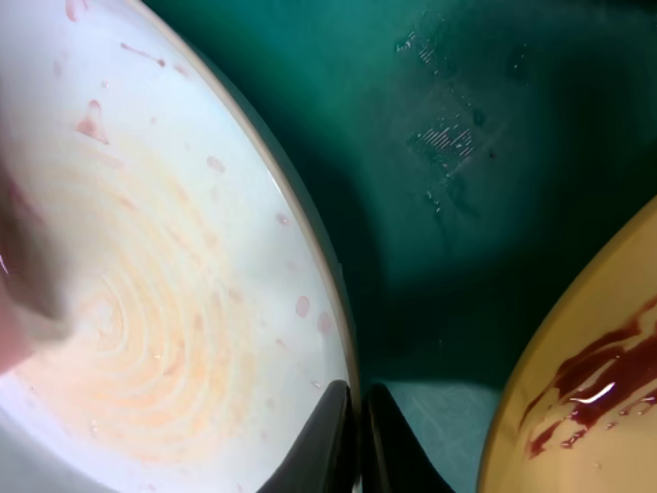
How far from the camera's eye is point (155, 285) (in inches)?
4.74

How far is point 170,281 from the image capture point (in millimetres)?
118

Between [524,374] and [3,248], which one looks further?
[3,248]

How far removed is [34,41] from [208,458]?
0.394ft

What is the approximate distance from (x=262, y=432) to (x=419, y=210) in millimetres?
76

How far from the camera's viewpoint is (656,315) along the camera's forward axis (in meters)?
0.074

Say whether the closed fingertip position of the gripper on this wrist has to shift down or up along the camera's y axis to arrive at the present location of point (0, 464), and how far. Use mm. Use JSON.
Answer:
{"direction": "down", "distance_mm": 48}

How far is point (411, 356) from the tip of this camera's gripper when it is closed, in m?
0.017

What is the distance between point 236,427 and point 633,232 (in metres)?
0.108

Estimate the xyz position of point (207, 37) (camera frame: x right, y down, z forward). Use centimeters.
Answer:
(-2.5, -4.4, 9.4)

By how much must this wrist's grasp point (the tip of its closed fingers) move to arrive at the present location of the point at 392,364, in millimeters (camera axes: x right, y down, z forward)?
(9, -7, 8)

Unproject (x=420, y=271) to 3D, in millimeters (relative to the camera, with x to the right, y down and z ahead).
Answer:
(20, 5, 93)

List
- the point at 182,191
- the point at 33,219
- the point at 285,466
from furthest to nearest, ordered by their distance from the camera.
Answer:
the point at 33,219 → the point at 182,191 → the point at 285,466

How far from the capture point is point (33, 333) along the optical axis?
0.152m

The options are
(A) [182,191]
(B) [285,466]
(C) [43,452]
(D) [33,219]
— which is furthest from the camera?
(C) [43,452]

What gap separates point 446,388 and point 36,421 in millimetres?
156

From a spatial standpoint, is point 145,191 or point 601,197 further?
point 145,191

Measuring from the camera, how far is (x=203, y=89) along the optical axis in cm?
9.5

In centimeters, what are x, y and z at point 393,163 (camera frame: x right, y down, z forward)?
(1.3, -1.6, 8.8)

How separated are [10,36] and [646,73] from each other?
13.8 cm

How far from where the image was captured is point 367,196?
9.2 centimetres

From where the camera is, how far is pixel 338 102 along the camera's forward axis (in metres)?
0.088

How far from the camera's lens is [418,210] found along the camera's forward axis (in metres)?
0.089

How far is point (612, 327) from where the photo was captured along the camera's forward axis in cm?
7.7

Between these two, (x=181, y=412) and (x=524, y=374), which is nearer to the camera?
(x=524, y=374)

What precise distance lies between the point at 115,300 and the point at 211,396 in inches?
1.52

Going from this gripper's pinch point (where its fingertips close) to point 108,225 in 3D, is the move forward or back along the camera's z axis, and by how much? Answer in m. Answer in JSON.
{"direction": "forward", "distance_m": 0.026}
